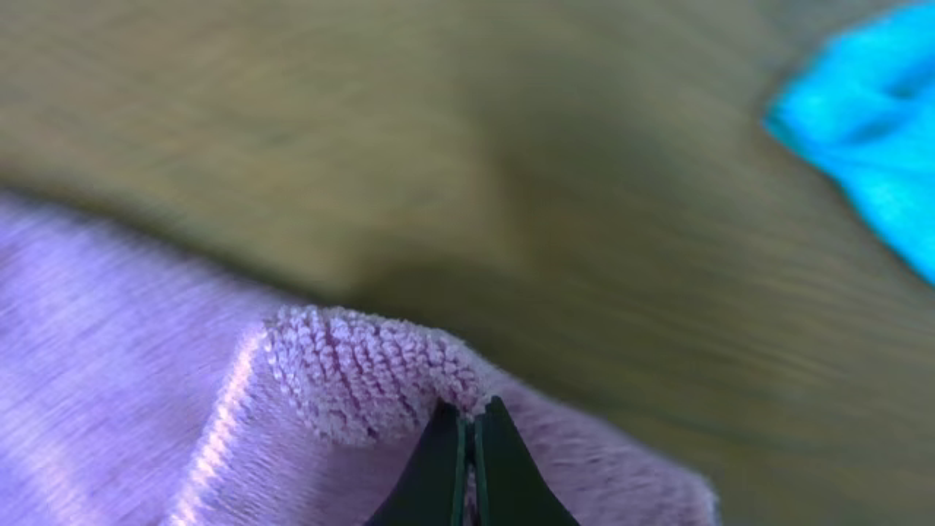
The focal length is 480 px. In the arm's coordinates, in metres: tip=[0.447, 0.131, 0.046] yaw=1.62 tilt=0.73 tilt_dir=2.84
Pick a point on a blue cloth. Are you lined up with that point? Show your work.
Blue cloth: pixel (852, 116)
Spot straight below the gripper: (410, 414)
Gap right in the picture: about 0.200 m
Gap up in the picture: about 0.129 m
Picture right, in the arm's axes = (cos(yaw), sin(yaw)) = (cos(1.62), sin(1.62)) = (-0.049, 0.999)
Picture up, in the arm's axes = (-sin(yaw), cos(yaw)) = (-0.999, -0.049)
Move = gap right * picture right + gap up * picture up = 0.200 * (-0.049, 0.999) + 0.129 * (-0.999, -0.049) = (-0.139, 0.193) m
Goal = tip + move = (0.447, 0.131) + (-0.139, 0.193) = (0.308, 0.324) m
Length of the move = sqrt((-0.139)^2 + 0.193^2) = 0.238 m
Lined up (within 0.02 m)? 0.238 >= 0.02, so no
